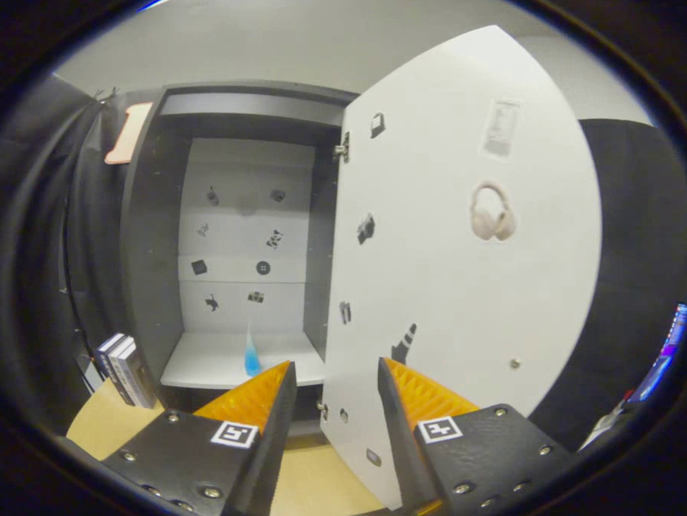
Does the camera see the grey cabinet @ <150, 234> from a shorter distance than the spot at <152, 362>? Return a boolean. False
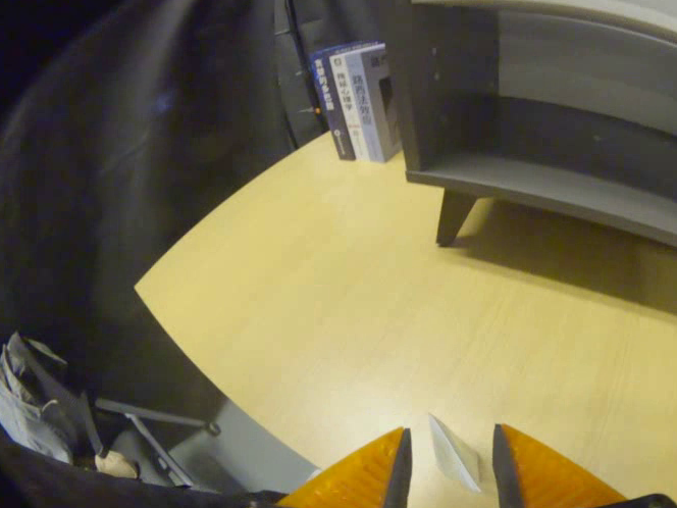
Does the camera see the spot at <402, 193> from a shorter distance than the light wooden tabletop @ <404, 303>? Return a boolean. False
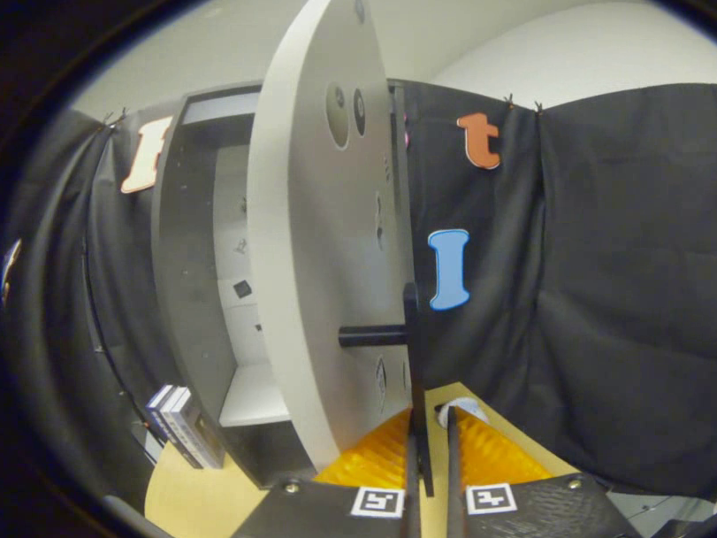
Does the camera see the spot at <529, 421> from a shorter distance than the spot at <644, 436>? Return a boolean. False
